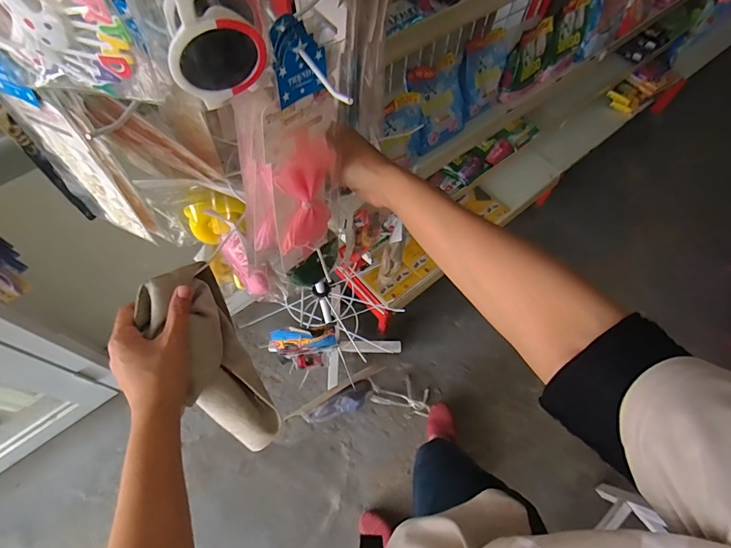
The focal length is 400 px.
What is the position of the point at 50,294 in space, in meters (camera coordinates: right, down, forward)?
(-0.852, 0.054, 1.084)

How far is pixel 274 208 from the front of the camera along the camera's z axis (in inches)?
14.48

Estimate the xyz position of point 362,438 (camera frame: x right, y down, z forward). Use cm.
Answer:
(-0.9, 54.0, 131.8)

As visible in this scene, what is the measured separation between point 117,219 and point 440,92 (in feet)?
2.459

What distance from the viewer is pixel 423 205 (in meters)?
0.373

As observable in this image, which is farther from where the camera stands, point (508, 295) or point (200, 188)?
point (200, 188)

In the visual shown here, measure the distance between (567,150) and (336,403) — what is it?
4.498ft

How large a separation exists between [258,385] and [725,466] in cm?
40.5

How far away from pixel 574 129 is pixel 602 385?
1.689 metres

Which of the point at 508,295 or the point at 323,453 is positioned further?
the point at 323,453

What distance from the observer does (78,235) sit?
3.756 feet

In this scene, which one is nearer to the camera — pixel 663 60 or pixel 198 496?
pixel 198 496

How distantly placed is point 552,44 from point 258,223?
1.045 m

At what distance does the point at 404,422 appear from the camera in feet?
4.406

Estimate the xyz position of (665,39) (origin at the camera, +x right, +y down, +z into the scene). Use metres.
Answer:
(1.262, -0.986, 1.688)

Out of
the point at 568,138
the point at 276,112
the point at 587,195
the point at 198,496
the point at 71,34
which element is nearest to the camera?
the point at 71,34

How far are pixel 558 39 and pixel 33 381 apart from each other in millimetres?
1715

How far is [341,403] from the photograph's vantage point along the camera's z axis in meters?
1.185

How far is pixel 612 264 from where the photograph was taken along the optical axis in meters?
1.986

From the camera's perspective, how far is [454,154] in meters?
1.193

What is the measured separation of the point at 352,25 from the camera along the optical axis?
1.257ft

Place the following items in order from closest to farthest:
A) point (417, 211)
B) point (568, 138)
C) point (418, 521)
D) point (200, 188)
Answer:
point (417, 211)
point (418, 521)
point (200, 188)
point (568, 138)

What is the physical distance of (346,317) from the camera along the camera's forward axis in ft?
3.843
